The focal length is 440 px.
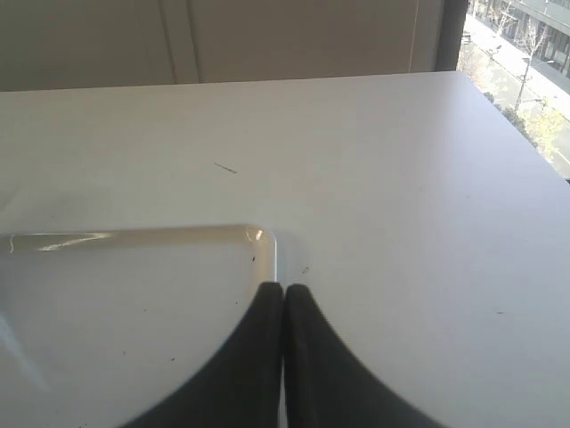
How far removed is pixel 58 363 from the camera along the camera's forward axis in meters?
0.294

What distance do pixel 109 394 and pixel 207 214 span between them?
0.599 ft

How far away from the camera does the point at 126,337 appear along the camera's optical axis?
12.05 inches

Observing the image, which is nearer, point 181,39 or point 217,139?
point 217,139

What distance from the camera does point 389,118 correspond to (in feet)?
1.840

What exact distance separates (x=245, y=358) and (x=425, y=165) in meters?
0.419

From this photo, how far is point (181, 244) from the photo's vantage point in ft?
1.257

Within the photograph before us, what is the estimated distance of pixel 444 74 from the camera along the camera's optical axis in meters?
0.670

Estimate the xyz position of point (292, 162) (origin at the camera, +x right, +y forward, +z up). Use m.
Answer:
(0.009, 0.486, 0.037)

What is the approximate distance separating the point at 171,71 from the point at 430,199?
53.8 centimetres

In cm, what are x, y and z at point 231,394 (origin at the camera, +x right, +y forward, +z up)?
(-0.8, 6.8, -3.0)

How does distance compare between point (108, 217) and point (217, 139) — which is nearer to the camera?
point (108, 217)

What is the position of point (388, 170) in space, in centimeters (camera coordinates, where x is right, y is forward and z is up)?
(10.9, 45.9, 2.6)

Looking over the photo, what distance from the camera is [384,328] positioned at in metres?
0.296

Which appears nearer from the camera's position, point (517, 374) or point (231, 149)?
point (517, 374)

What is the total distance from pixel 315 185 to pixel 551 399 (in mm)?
261

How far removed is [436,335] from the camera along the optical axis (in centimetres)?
28.8

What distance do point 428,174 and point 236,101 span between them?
0.314 m

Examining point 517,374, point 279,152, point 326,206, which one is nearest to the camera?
point 517,374

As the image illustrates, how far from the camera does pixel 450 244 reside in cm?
35.9

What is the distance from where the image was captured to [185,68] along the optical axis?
30.24 inches

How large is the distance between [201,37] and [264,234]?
1.581ft

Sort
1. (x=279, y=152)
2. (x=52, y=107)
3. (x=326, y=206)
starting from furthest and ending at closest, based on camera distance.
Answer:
1. (x=52, y=107)
2. (x=279, y=152)
3. (x=326, y=206)
